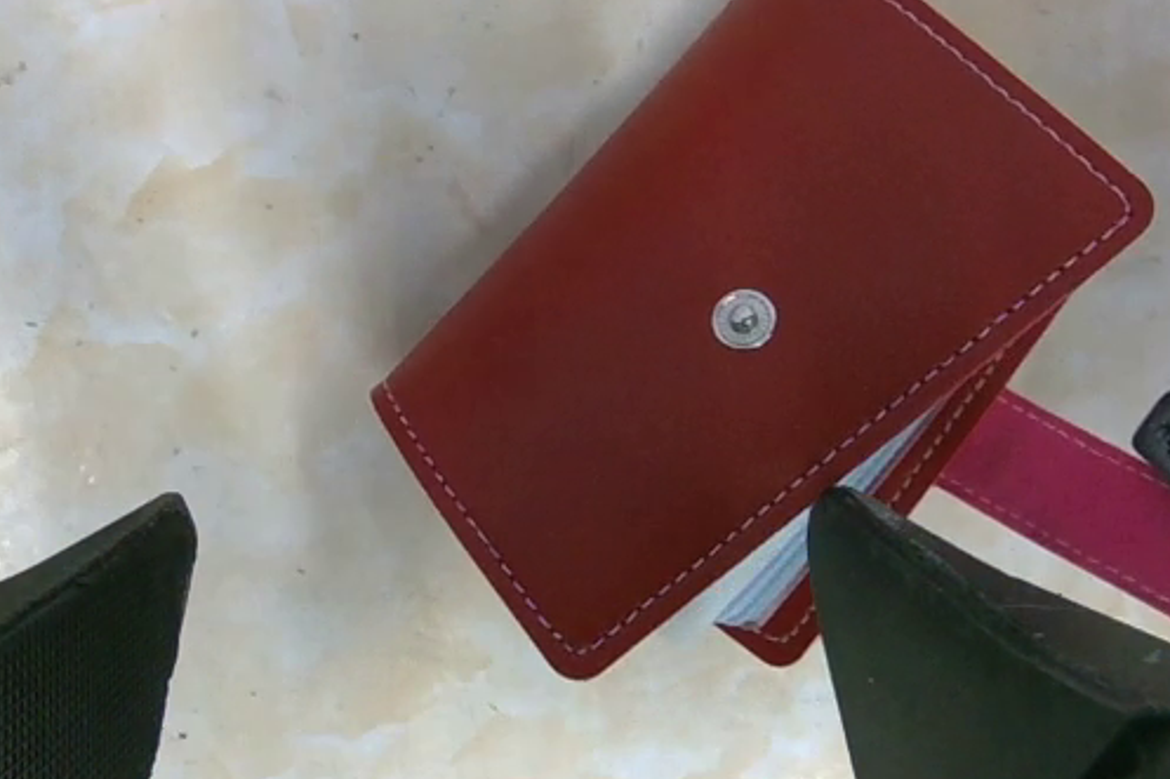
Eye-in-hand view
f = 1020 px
Estimate depth: the red leather card holder located at (839, 170). (in inches) Close to 6 inches.
What gripper opening do I need for the red leather card holder located at (839, 170)? (in inches) Maybe 4 inches.
